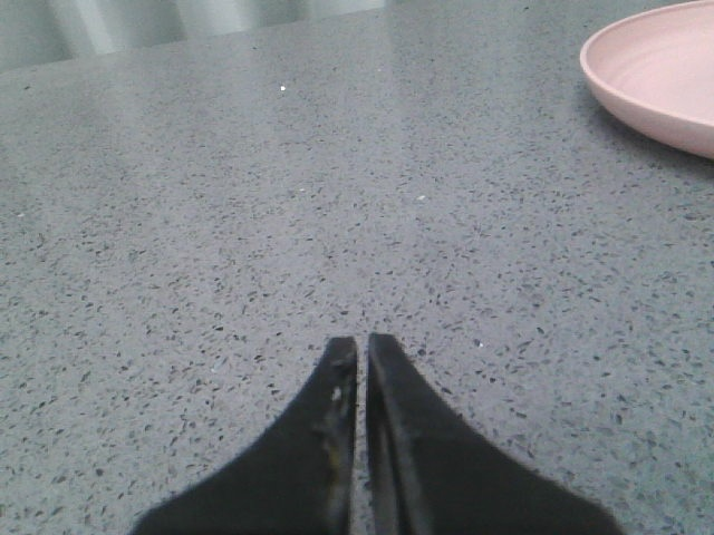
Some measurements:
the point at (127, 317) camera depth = 8.4 in
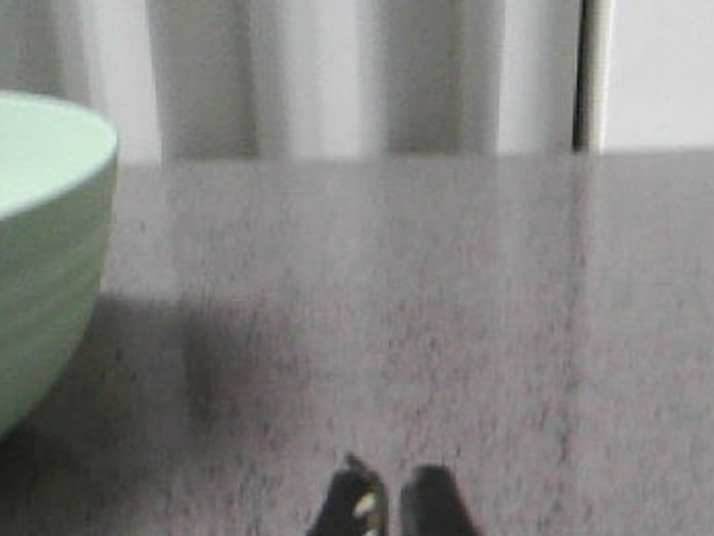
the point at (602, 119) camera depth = 25.1 in
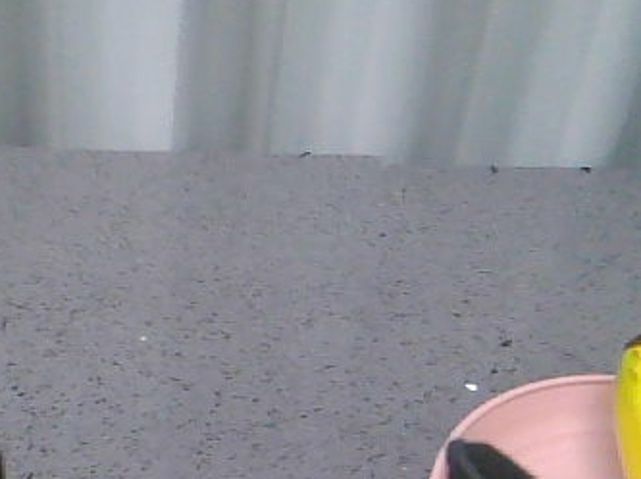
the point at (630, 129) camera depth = 26.4 in
